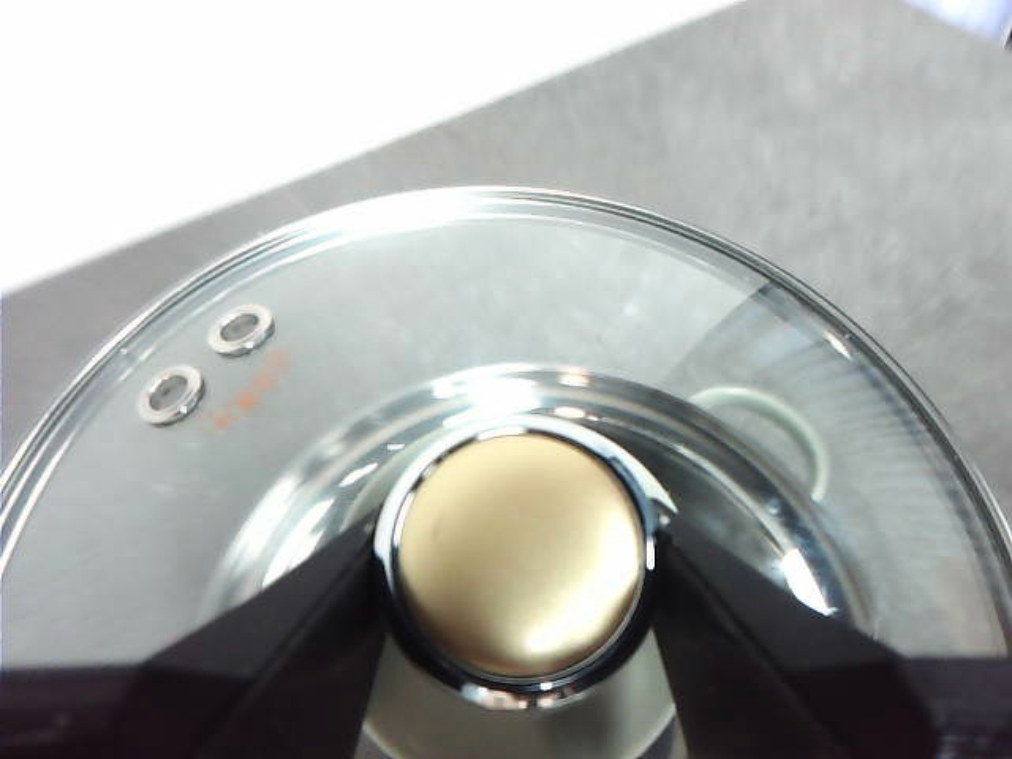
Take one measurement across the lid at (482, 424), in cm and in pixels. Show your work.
Real size: about 20.5 cm
Endpoints: (35, 430), (938, 418)
Size in the image = sqrt((938 - 35)^2 + (430 - 418)^2) = 903 px
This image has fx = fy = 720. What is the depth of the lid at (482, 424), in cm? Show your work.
Distance from the camera = focal length * real size / size in the image = 720 * 20.5 / 903 = 16.3 cm
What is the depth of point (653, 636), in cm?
11.7
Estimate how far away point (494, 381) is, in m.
0.186
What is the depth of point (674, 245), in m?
0.200
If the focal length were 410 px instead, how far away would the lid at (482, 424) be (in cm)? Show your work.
Distance from the camera = focal length * real size / size in the image = 410 * 20.5 / 903 = 9.3 cm
